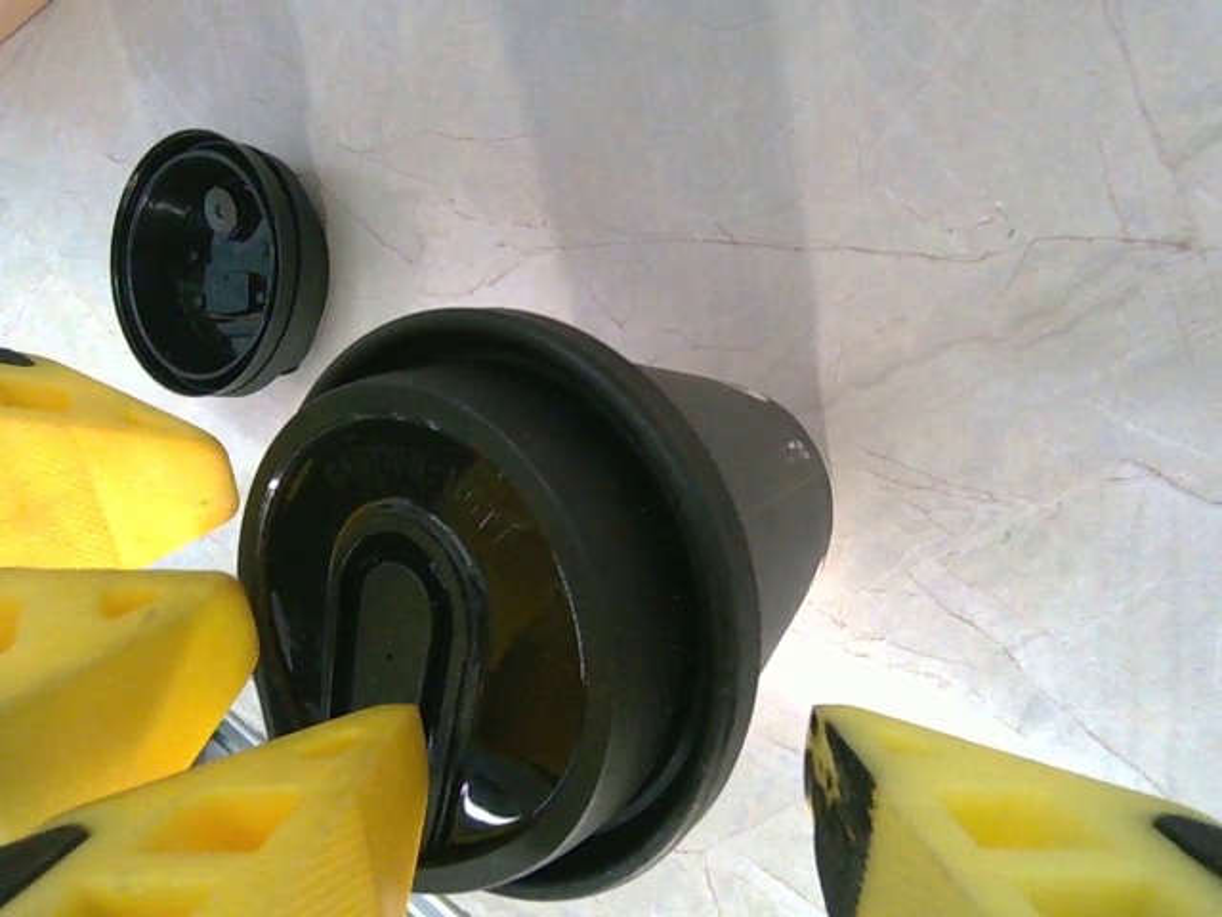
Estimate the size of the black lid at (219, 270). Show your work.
Physical size ≈ 8.6 cm
Edges: (219, 136), (219, 394)
Size in pixels = 394 - 136 = 258 px
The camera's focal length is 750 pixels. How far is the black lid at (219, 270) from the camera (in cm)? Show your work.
Distance from the camera = focal length * physical size / size in pixels = 750 * 8.6 / 258 = 25.0 cm
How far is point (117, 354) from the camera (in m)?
0.35
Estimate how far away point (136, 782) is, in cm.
8.2
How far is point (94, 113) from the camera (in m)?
0.34
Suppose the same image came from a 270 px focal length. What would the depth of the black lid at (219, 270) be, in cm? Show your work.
Distance from the camera = focal length * physical size / size in pixels = 270 * 8.6 / 258 = 9.0 cm
